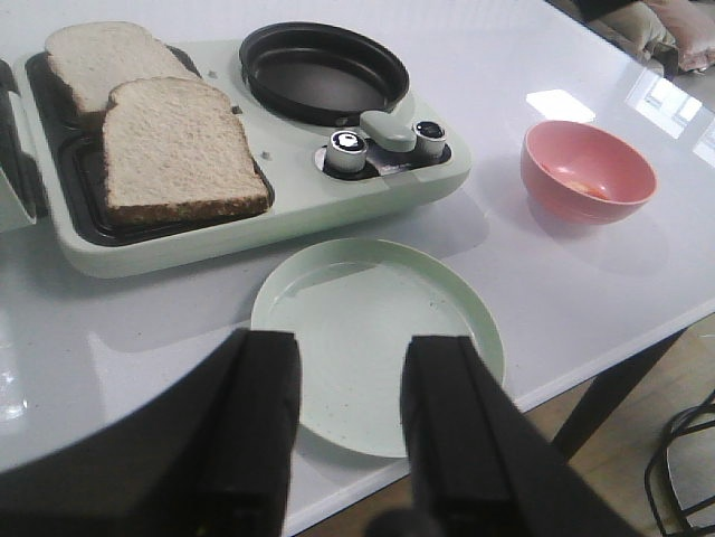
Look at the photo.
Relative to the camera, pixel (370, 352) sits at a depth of 40.4 centimetres.
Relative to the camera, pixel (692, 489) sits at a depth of 129.4 centimetres.
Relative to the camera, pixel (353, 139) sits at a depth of 45.6 centimetres.
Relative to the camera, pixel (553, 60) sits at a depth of 83.8 centimetres.
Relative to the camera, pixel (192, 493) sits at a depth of 7.3 centimetres.
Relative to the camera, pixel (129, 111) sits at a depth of 41.3 centimetres.
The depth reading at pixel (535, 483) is 7.2 centimetres.
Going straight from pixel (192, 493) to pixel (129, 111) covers 39.5 centimetres.
